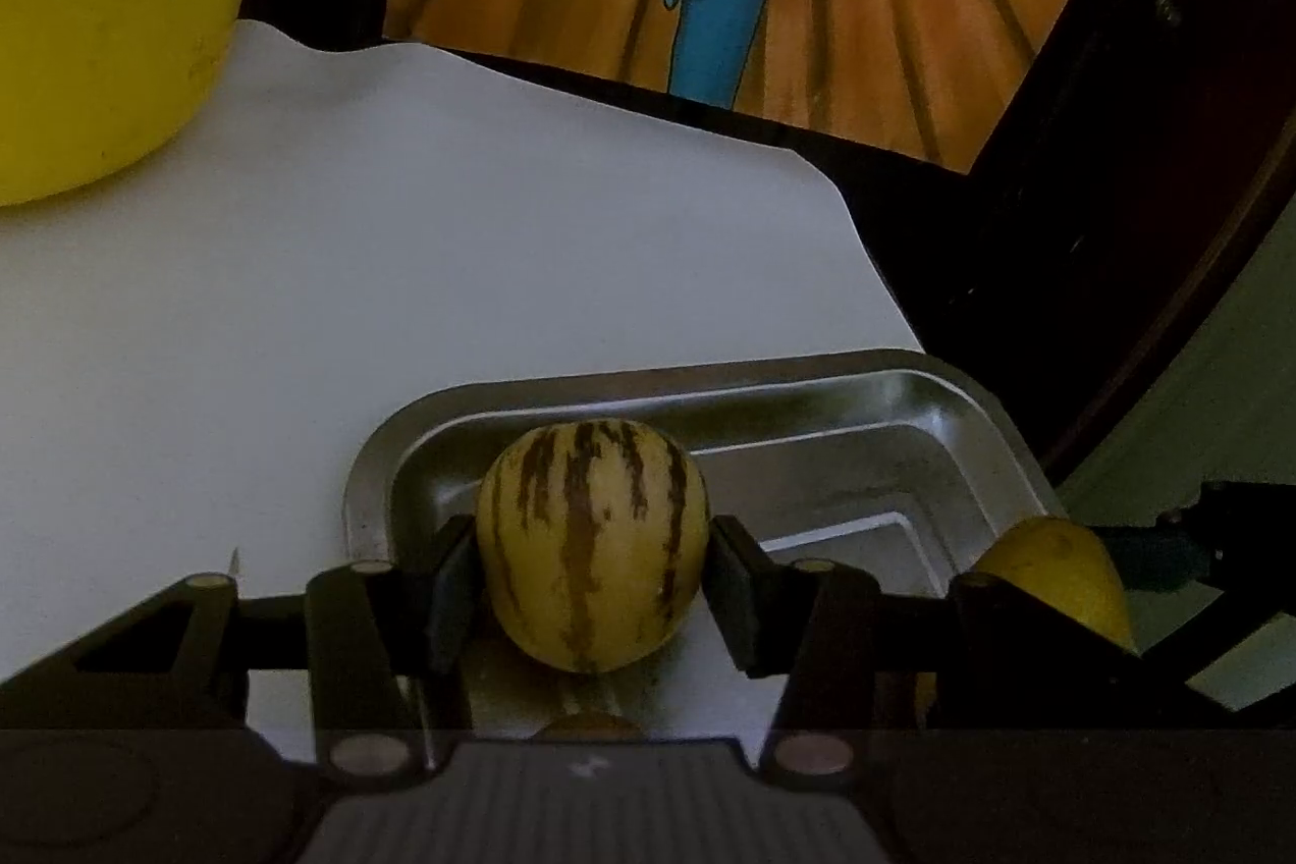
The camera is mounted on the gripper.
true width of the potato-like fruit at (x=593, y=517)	1.7 inches.
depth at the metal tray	8.7 inches.
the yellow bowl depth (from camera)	6.4 inches.
